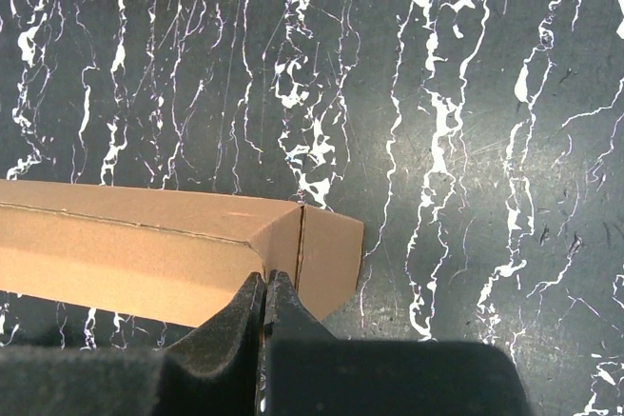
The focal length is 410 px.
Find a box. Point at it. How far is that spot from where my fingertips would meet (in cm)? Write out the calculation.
Where the fingertips would meet: pixel (266, 281), depth ~ 14.9 cm
Box: pixel (146, 252), depth ~ 19.5 cm
Ahead = object depth - fingertip depth = 19.5 - 14.9 = 4.6 cm
Right of the fingertips ~ -5.9 cm
Down from the fingertips ~ -0.8 cm
Total distance = sqrt(ahead**2 + right**2 + down**2) = sqrt(4.6**2 + (-5.9)**2 + (-0.8)**2) = 7.5 cm
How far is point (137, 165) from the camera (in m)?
0.41
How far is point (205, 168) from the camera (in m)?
0.39
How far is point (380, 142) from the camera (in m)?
0.34
